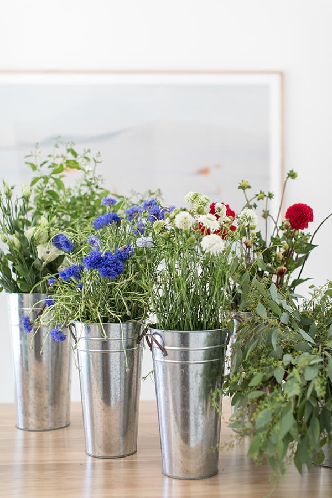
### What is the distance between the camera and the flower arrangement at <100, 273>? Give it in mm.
~1861 millimeters

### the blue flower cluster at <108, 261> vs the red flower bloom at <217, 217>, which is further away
the red flower bloom

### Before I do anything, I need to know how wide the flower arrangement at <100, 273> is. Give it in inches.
~9.9 inches

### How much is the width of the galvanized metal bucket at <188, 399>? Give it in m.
~0.135 meters

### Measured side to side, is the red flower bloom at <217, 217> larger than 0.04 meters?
yes

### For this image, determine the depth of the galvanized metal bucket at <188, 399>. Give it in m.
~1.817 meters

